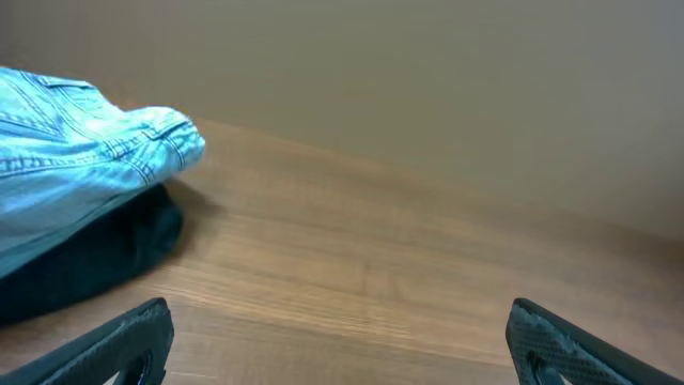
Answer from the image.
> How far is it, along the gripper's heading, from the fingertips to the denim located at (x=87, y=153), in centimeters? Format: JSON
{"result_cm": 17.8}
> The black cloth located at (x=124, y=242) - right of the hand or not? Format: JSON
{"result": false}
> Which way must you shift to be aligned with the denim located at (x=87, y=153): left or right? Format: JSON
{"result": "left"}
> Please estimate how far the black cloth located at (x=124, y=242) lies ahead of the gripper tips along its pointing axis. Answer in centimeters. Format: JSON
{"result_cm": 16.2}
